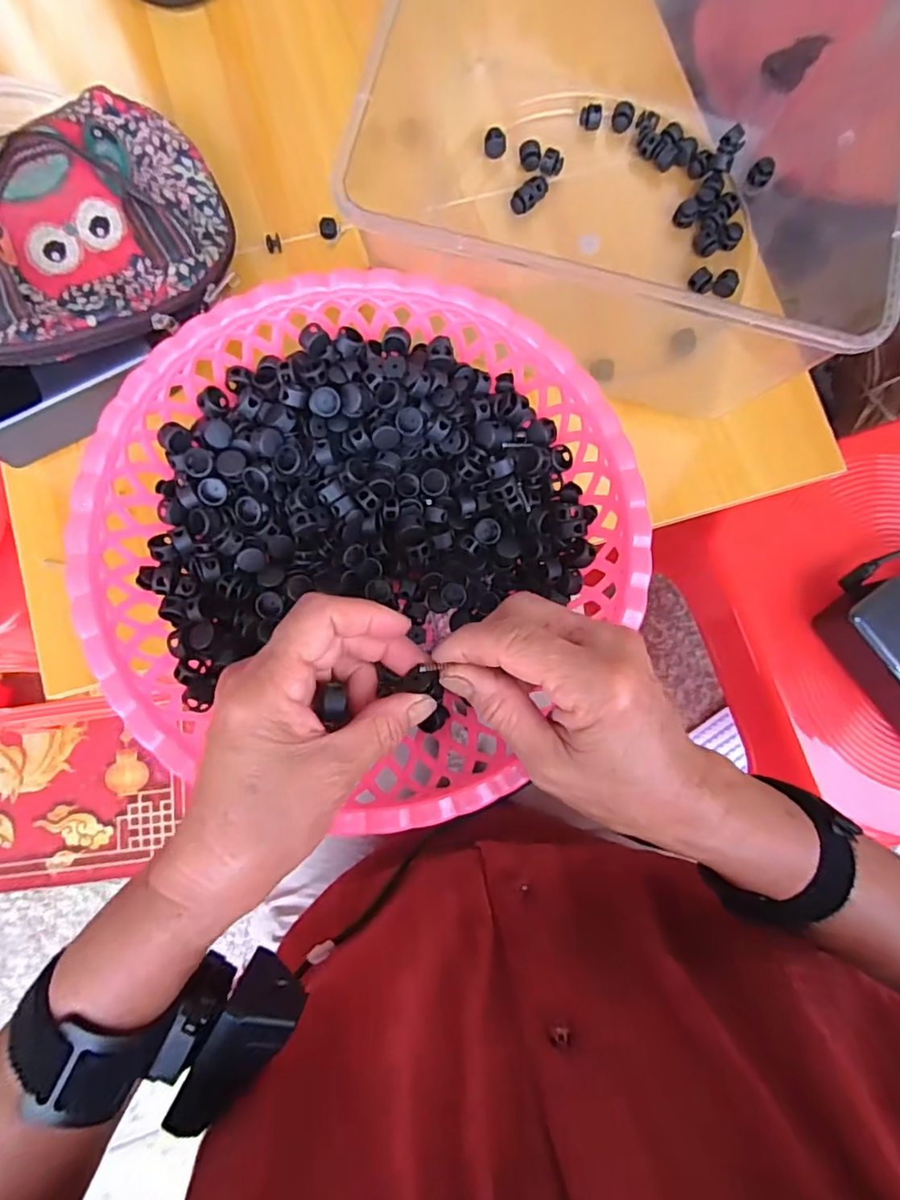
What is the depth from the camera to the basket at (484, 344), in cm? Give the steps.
Edge pixels: (66, 551), (652, 551)
Actual size parallel to the image plane ≈ 35.2 cm
Size in the image = 652 − 66 = 586 px
Focal length ≈ 580 px
Depth = focal length × actual size ÷ size in the image = 580 × 35.2 ÷ 586 = 34.8 cm
